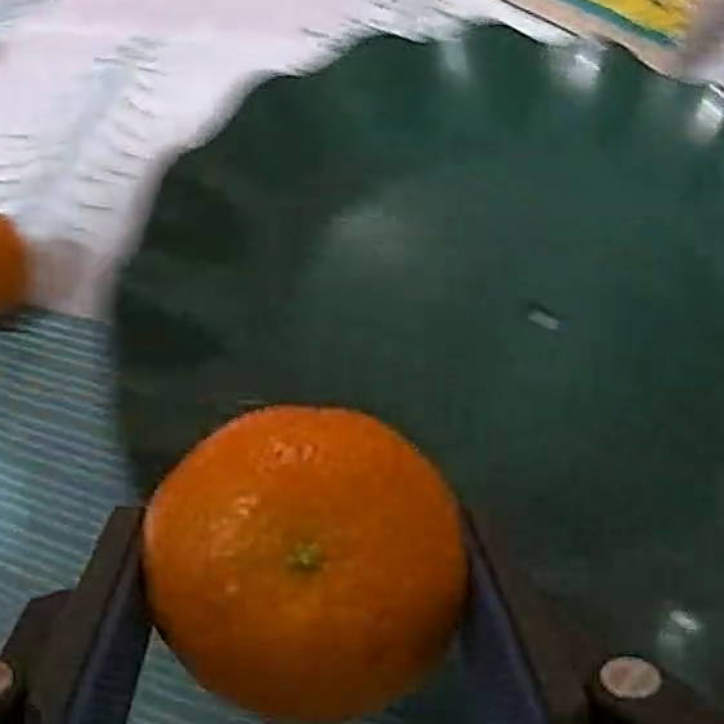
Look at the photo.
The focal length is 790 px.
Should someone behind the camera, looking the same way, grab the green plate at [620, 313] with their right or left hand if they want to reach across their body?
left
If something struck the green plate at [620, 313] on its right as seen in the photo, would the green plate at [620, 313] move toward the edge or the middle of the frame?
the middle
